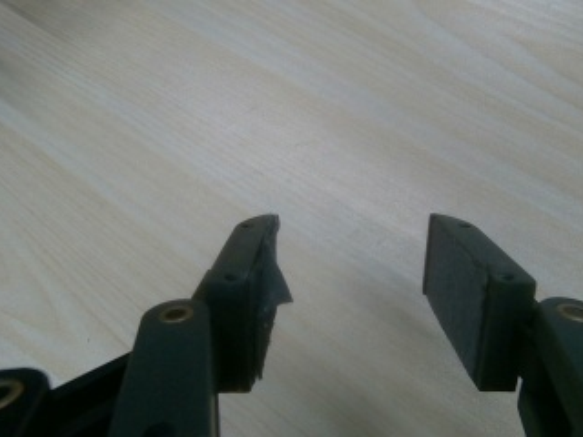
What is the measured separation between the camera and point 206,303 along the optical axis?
0.072 meters

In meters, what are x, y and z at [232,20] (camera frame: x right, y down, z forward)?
(-0.027, -0.090, 0.182)

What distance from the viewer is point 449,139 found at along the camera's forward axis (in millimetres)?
150

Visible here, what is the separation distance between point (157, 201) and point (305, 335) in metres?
0.079

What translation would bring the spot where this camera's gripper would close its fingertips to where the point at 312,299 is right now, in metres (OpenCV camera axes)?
(-0.008, 0.022, 0.030)

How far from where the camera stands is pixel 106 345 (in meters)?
0.148

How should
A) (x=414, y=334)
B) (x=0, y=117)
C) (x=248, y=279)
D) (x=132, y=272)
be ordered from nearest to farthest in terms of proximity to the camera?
1. (x=248, y=279)
2. (x=414, y=334)
3. (x=132, y=272)
4. (x=0, y=117)

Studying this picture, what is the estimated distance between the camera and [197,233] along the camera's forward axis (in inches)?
6.10

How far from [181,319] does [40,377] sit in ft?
0.067

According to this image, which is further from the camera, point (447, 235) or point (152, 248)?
point (152, 248)

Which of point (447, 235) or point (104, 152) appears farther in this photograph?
point (104, 152)

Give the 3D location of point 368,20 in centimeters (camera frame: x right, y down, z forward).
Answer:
(3.4, -8.7, 17.1)

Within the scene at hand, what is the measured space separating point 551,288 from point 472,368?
77mm

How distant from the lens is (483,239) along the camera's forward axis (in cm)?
8.4

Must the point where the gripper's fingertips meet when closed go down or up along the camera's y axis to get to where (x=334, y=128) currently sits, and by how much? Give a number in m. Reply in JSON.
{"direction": "up", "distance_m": 0.043}

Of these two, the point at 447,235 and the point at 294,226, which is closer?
the point at 447,235

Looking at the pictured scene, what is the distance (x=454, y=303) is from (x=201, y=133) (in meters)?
0.123

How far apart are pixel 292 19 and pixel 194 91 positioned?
5.5cm

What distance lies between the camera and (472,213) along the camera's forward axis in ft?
0.463

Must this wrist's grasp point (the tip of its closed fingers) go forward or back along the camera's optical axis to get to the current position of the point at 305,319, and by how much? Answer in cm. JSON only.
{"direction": "forward", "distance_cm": 2.8}

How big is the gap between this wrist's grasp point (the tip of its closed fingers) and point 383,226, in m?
0.038

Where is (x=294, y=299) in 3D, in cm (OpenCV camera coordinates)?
(0.1, 2.9, 14.3)

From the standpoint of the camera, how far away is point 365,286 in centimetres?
14.0

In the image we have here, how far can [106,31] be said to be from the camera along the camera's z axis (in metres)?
0.191

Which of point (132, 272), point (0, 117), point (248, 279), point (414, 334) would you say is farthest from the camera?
point (0, 117)

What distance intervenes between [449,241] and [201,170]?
10.6 cm

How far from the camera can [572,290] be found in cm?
12.9
